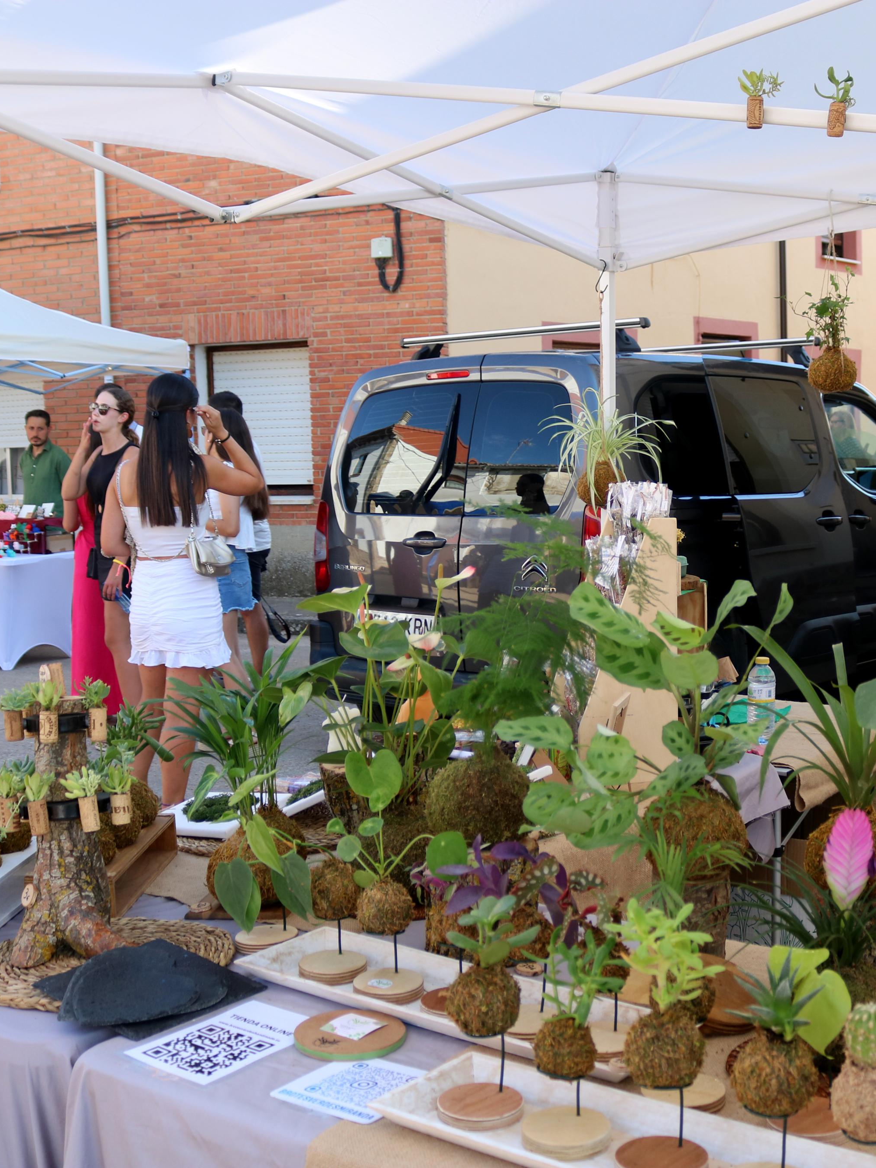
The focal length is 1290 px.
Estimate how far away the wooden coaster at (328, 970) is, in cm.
178.7
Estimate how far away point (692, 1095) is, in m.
1.433
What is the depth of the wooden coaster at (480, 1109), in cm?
137.9
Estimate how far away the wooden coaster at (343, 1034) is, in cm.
161.4
